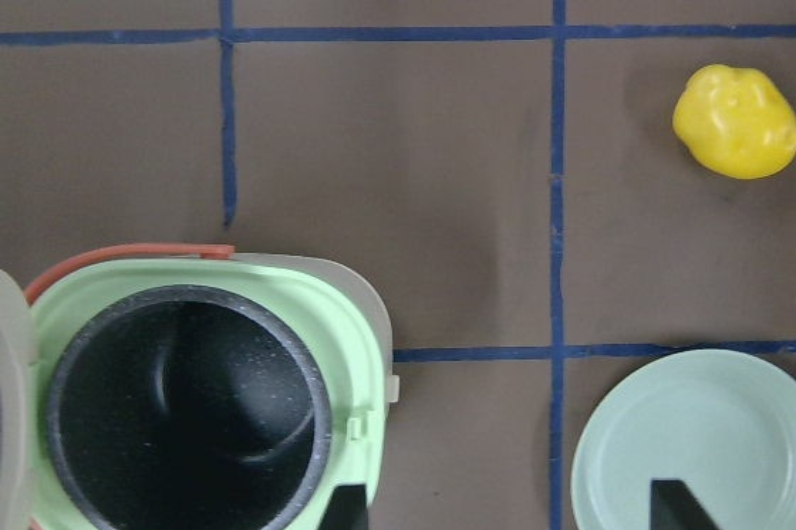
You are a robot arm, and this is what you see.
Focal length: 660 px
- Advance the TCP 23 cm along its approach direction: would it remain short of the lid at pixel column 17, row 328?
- no
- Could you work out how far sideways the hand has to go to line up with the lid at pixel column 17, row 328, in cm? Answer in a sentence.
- The left/right gap between the gripper fingers and the lid at pixel column 17, row 328 measures 22.0 cm left.
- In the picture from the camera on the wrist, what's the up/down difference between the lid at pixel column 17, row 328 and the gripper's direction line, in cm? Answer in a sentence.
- In the end effector frame, the vertical misalignment between the approach axis and the lid at pixel column 17, row 328 is 1.8 cm up.
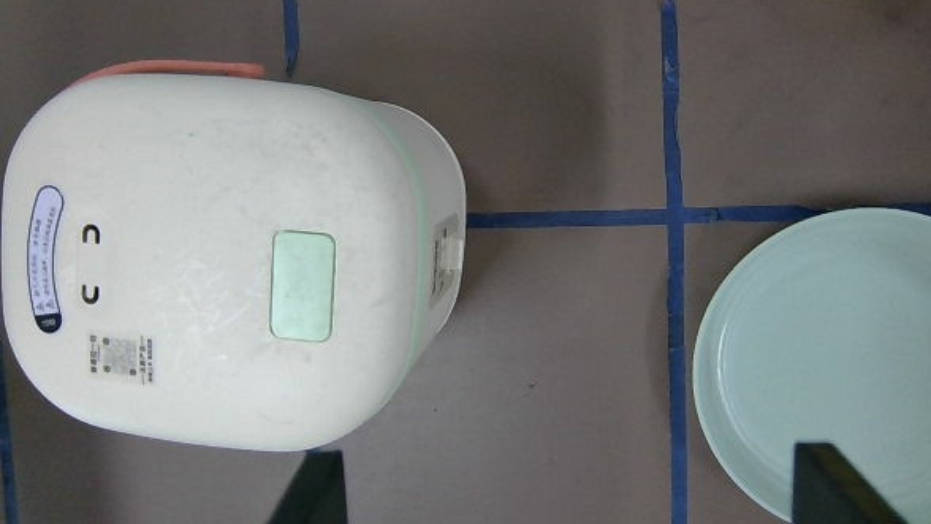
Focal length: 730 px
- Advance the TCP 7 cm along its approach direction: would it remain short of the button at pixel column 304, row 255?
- yes
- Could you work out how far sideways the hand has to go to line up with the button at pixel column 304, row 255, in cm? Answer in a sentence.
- The left/right gap between the gripper fingers and the button at pixel column 304, row 255 measures 9.7 cm left.
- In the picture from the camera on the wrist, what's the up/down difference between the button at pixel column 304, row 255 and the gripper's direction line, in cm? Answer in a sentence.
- In the end effector frame, the vertical misalignment between the approach axis and the button at pixel column 304, row 255 is 2.1 cm up.
